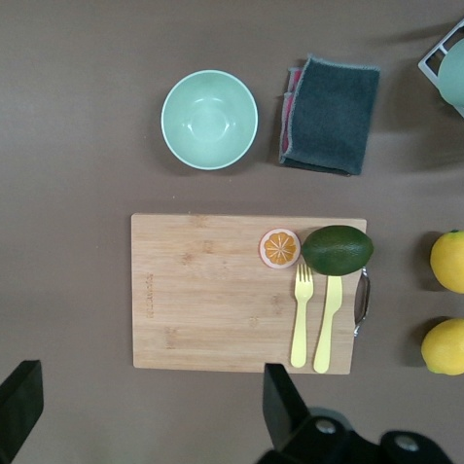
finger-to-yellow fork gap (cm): 43.6
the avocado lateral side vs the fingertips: right
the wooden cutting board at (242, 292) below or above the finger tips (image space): above
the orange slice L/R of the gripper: right
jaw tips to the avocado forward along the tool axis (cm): 31.2
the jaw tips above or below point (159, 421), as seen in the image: above
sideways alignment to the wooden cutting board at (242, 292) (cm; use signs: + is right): +10.4
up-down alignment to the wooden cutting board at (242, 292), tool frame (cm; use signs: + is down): +6.9
